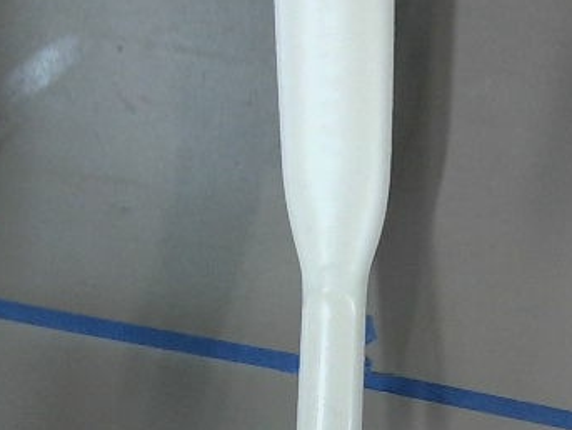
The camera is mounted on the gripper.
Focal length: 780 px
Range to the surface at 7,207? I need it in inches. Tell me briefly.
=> Maybe 13.2 inches.
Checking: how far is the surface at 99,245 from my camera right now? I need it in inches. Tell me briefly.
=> About 13.1 inches.
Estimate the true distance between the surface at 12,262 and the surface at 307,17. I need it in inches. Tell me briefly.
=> About 7.2 inches, straight-line.
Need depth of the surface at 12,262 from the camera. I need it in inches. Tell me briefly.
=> Roughly 13.5 inches from the viewpoint.
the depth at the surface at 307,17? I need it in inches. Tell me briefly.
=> About 9.1 inches.
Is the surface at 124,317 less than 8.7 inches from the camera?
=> no
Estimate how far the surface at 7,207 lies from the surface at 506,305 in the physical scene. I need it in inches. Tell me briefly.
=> Straight line: 8.2 inches.
